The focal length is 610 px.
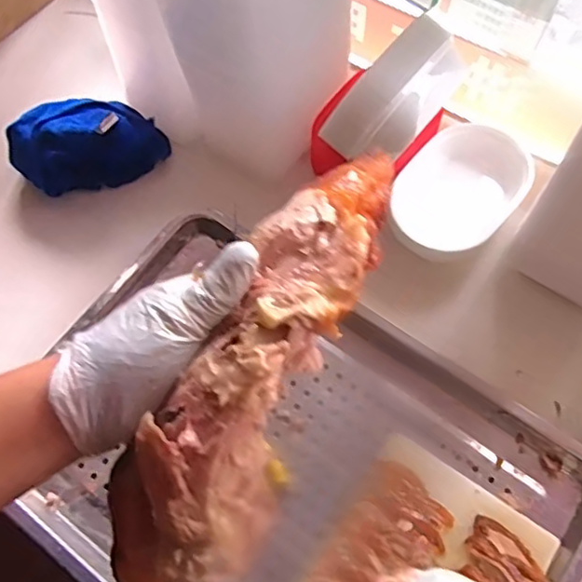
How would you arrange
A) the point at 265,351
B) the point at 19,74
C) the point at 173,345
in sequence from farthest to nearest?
the point at 19,74
the point at 173,345
the point at 265,351

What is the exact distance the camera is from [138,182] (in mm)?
733

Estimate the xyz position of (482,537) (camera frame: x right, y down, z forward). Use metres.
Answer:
(0.159, 0.205, 0.511)

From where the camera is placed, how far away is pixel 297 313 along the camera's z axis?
30.8 centimetres

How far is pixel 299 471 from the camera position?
566 millimetres

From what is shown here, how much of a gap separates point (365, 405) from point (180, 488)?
1.007ft

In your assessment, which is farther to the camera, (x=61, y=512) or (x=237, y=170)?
(x=237, y=170)

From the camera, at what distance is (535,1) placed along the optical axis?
58.5 cm

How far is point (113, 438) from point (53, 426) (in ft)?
0.104

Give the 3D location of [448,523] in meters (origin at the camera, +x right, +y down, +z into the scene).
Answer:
(0.132, 0.195, 0.517)

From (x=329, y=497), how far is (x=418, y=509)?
8.3cm

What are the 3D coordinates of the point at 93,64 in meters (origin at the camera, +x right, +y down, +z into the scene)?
(-0.266, -0.305, 0.810)

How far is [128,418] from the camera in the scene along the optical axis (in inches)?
12.73

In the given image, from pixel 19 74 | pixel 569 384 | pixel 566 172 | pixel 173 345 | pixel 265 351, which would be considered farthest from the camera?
pixel 19 74

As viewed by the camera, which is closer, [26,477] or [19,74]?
[26,477]

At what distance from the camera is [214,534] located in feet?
0.995

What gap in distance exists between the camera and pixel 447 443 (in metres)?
0.572

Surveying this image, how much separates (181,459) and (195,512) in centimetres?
2.9

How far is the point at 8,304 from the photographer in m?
0.697

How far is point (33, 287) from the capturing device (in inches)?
27.75

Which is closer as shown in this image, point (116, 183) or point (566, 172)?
point (566, 172)

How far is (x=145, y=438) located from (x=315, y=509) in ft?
0.971

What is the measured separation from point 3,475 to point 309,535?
30.9cm
